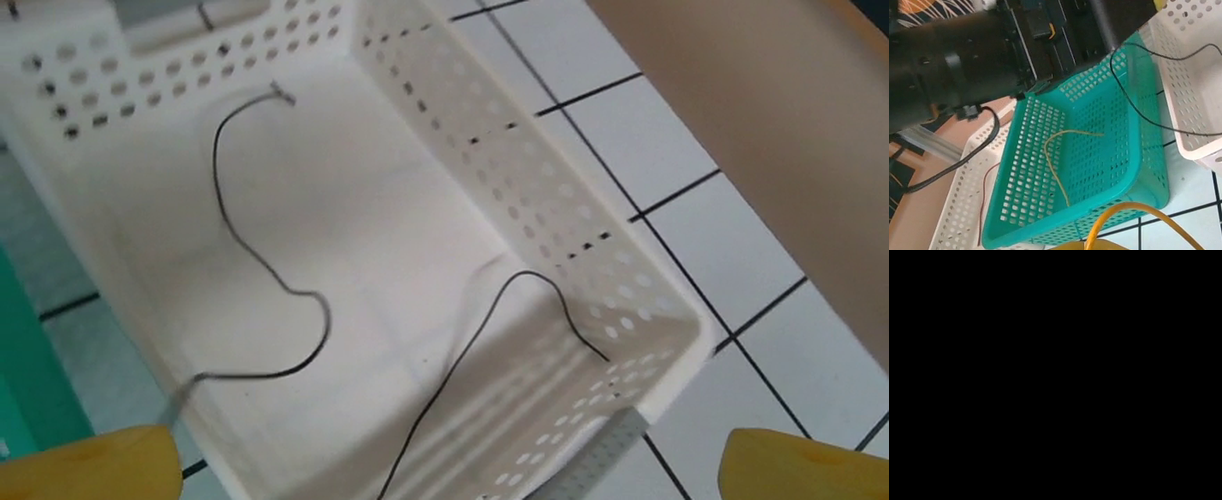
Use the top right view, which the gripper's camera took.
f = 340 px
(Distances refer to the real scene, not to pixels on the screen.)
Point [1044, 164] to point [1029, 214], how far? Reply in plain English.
It's about 9 cm.

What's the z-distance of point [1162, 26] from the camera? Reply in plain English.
I'd say 48 cm.

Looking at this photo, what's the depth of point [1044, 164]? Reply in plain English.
56 cm.

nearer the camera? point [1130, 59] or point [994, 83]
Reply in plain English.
That's point [994, 83].

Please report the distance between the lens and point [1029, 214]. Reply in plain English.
That's 50 cm.

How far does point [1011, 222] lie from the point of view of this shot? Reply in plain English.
About 48 cm.

